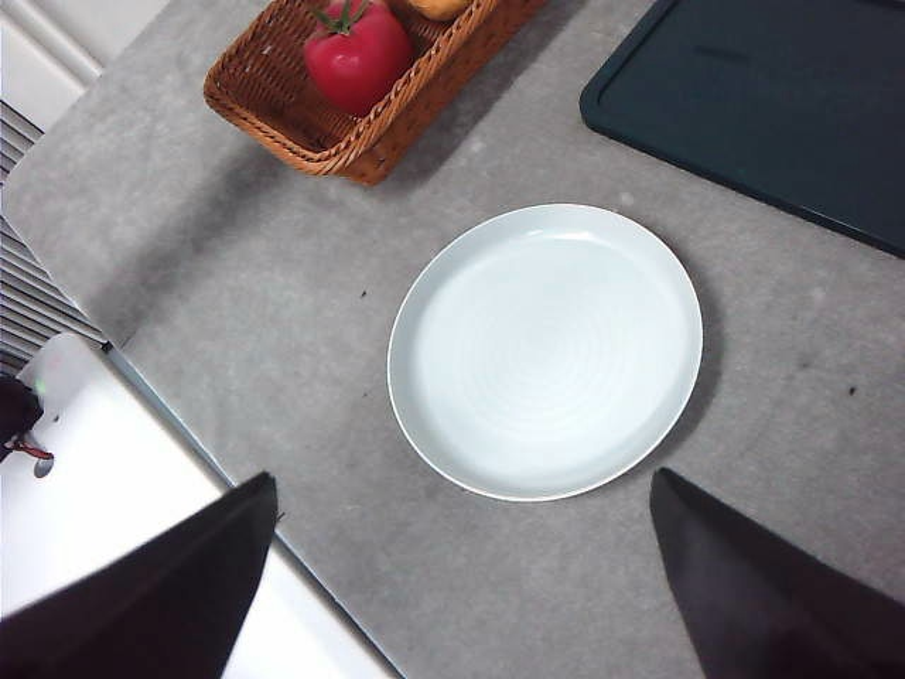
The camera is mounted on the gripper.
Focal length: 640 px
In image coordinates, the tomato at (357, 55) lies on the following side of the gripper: left.
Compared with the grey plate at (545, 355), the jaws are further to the left in the image.
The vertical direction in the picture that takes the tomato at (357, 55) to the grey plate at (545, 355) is down.
